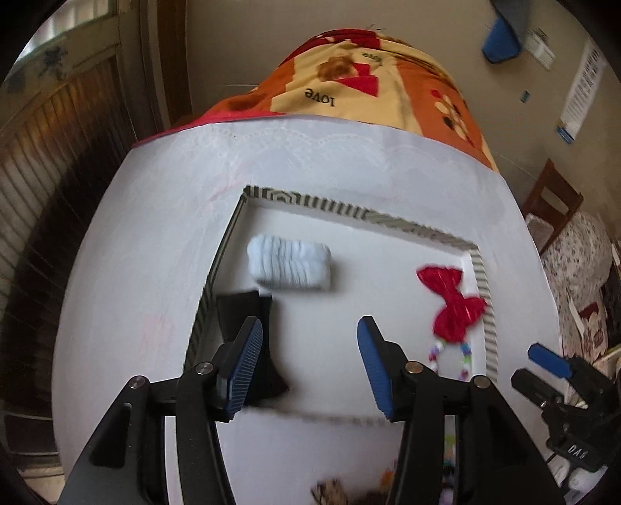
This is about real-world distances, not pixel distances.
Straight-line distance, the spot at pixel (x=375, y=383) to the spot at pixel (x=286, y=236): 217 millimeters.
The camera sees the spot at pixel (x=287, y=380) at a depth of 202 millimeters.
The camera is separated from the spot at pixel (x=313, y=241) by 281 millimeters.
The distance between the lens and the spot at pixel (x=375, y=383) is 82 millimeters.
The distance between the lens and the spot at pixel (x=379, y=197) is 312 millimeters.
